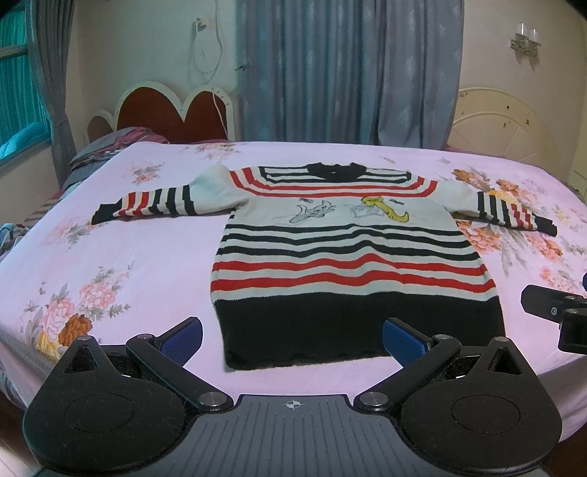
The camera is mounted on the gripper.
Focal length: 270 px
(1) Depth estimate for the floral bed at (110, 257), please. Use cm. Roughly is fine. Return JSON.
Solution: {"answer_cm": 40}
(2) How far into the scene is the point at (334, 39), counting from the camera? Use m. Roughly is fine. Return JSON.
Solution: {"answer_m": 1.33}
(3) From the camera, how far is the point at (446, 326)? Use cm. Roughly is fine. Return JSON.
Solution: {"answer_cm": 28}
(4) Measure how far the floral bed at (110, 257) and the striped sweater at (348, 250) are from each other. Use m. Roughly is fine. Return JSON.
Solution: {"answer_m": 0.40}
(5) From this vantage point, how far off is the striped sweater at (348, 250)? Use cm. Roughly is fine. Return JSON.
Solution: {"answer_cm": 40}
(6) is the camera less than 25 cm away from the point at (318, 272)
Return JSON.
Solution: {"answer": false}
